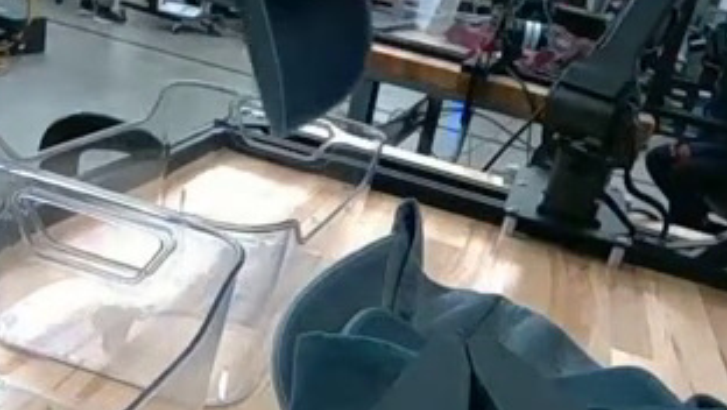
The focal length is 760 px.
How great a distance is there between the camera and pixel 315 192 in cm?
82.9

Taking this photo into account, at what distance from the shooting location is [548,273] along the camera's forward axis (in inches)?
28.02

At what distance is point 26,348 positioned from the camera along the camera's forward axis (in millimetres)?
417

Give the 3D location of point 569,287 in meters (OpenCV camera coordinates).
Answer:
(0.192, 0.077, 0.690)

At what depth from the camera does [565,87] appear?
2.378 ft

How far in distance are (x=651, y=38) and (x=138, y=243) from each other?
1.735 ft

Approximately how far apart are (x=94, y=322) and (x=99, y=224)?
66 millimetres

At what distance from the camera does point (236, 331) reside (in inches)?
18.09

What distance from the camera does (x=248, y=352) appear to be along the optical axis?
440mm

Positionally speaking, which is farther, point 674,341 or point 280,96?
point 674,341

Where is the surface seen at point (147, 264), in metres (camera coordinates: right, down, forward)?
(-0.112, 0.032, 0.401)

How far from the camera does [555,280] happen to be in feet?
2.31

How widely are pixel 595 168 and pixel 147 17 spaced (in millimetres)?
4385

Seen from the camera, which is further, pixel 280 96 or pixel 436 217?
pixel 436 217

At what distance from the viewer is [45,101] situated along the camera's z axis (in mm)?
3392

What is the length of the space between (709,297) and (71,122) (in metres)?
0.63

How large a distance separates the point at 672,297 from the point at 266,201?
1.365ft

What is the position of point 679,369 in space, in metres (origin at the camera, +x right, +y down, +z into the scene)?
(0.249, 0.130, 0.575)

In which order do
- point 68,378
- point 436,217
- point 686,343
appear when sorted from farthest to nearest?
point 436,217 > point 686,343 > point 68,378

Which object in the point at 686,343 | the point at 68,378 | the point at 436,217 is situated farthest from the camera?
the point at 436,217

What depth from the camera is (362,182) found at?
0.83 meters

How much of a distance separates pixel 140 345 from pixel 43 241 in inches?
3.04
